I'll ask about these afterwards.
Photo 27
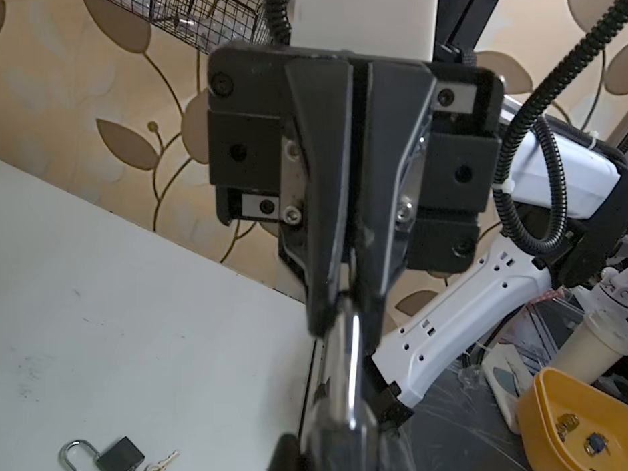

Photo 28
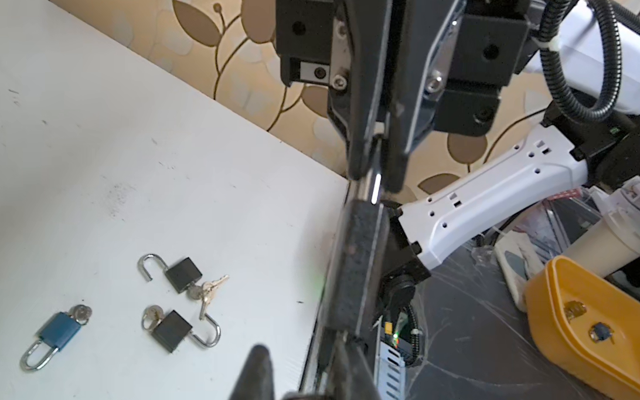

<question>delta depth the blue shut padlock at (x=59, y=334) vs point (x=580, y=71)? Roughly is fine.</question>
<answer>Approximately 72 millimetres.</answer>
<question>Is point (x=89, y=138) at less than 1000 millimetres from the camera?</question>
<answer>yes</answer>
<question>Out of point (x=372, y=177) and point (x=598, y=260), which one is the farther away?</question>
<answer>Point (x=598, y=260) is more distant.</answer>
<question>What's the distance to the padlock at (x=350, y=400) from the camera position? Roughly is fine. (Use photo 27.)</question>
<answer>About 91 millimetres.</answer>
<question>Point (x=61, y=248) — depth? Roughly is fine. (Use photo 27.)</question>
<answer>The camera is 627 millimetres from point (x=61, y=248).</answer>
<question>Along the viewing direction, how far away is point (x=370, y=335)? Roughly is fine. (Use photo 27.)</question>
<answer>Looks like 89 millimetres.</answer>
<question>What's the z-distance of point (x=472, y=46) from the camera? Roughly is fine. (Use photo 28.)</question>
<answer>Roughly 154 millimetres.</answer>
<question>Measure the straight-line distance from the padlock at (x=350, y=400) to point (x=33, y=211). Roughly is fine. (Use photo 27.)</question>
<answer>They're about 702 millimetres apart.</answer>
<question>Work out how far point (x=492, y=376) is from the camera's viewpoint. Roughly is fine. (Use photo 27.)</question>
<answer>About 806 millimetres.</answer>
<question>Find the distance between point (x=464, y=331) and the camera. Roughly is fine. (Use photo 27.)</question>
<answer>451 millimetres, roughly.</answer>
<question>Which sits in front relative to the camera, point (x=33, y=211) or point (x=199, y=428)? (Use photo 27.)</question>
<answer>The closer one is point (x=199, y=428).</answer>
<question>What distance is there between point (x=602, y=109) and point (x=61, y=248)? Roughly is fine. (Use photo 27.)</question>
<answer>Estimated: 793 millimetres.</answer>
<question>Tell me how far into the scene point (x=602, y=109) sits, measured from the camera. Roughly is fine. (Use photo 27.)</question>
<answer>I'd estimate 627 millimetres.</answer>
